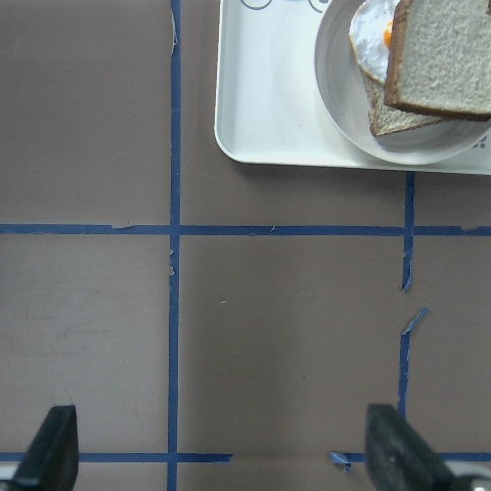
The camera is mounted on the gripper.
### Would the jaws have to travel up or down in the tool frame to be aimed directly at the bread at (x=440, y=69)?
up

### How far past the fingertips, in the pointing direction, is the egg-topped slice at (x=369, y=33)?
31.4 cm

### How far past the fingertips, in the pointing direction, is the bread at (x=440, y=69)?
29.2 cm

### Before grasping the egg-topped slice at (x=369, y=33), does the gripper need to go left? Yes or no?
no

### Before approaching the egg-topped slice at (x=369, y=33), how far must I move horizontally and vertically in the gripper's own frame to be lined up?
16.8 cm to the right / 23.0 cm up

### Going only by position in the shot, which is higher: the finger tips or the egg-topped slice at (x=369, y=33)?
the egg-topped slice at (x=369, y=33)

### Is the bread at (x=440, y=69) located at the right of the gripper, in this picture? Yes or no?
yes

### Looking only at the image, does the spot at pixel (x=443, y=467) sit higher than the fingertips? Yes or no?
no

